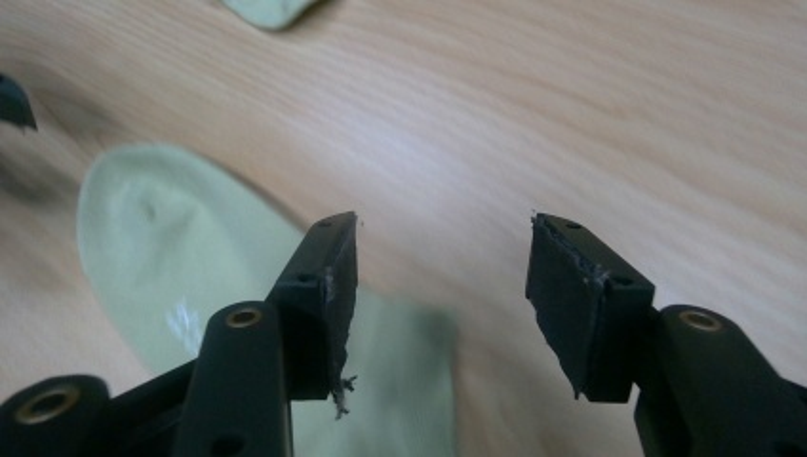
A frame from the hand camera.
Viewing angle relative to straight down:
22°
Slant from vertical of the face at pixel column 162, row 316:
86°
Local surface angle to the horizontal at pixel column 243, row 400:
48°
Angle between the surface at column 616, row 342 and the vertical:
51°
